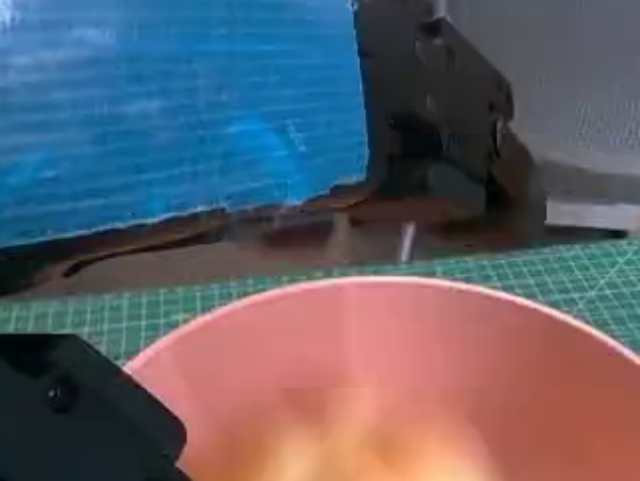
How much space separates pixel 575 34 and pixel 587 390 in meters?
0.730

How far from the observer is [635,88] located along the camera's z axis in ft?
3.030

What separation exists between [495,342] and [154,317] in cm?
21.7

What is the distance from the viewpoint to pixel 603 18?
882mm

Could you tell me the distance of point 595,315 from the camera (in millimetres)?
420

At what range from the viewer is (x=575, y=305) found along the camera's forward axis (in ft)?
1.401

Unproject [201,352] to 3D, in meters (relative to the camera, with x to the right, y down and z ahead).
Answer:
(-0.038, 0.037, 0.254)

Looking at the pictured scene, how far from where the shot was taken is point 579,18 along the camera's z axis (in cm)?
88.8

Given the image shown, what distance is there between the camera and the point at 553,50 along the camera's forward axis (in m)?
0.917

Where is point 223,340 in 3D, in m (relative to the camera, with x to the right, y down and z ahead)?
(-0.032, 0.034, 0.259)

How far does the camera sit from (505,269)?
0.457 metres

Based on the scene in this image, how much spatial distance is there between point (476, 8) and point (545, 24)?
0.081m

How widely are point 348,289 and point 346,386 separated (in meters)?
0.036

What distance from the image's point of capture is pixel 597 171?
100.4cm

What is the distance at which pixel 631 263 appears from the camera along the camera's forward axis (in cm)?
46.0

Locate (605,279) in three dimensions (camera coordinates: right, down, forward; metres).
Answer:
(0.167, 0.023, 0.447)
